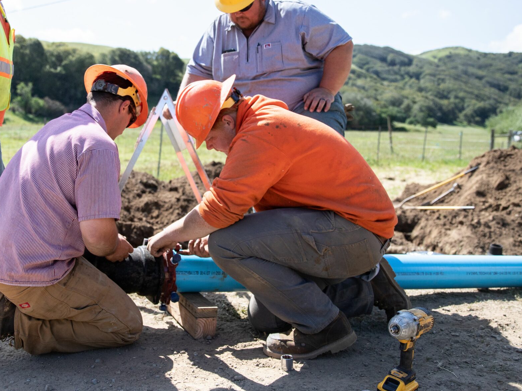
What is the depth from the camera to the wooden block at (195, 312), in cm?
317.0
